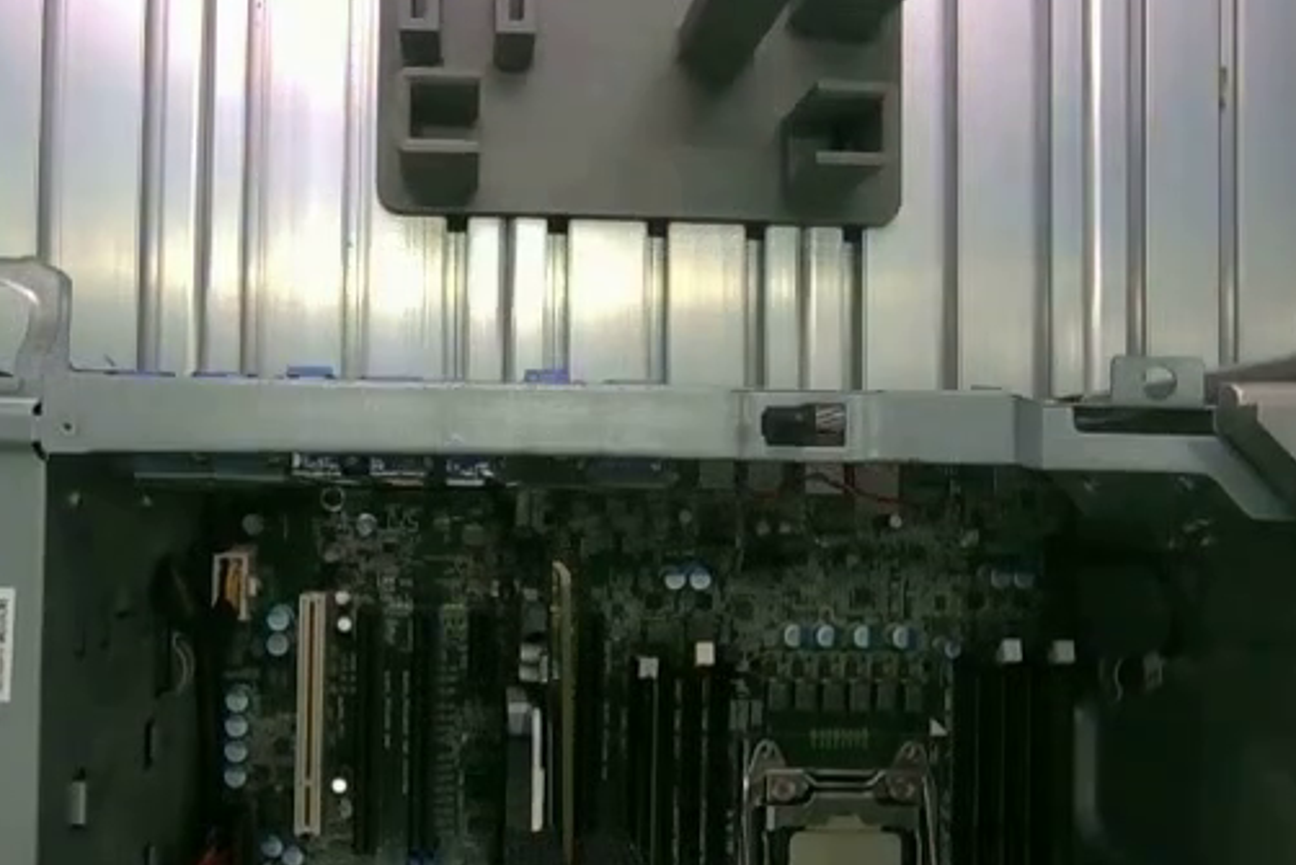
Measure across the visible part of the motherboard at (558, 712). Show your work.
True span ≈ 27.5 cm
Opposite edges: (219, 710), (952, 716)
Span in the image = √((952 - 219)² + (716 - 710)²) = 733 px
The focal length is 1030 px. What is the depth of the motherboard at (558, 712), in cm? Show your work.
Depth = focal length × true span / span in the image = 1030 × 27.5 / 733 = 38.6 cm
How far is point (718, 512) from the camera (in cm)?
38.4
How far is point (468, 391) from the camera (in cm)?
23.1
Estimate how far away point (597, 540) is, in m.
0.385
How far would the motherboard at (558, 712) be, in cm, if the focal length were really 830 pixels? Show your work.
Depth = focal length × true span / span in the image = 830 × 27.5 / 733 = 31.1 cm
